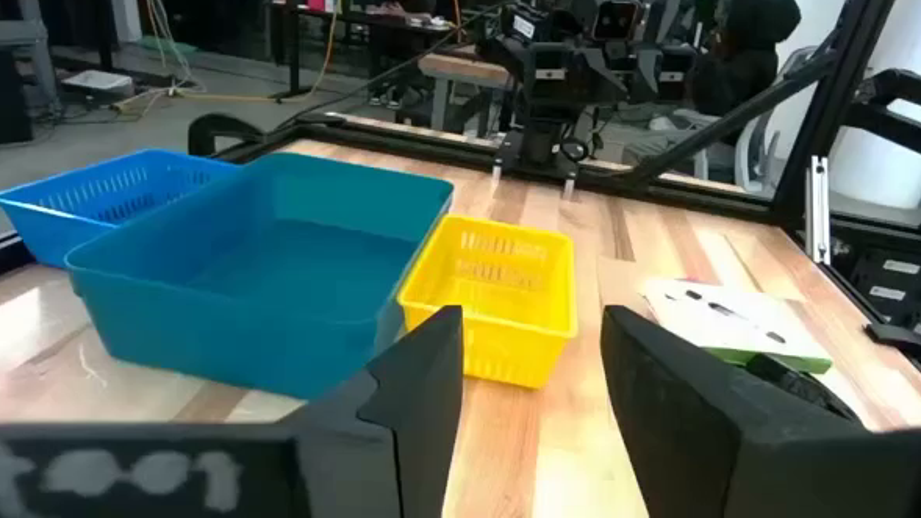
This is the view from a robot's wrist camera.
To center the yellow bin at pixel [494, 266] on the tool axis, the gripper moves 0.007 m to the left and 0.117 m down.
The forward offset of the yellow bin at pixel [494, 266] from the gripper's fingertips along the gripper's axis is 0.311 m.
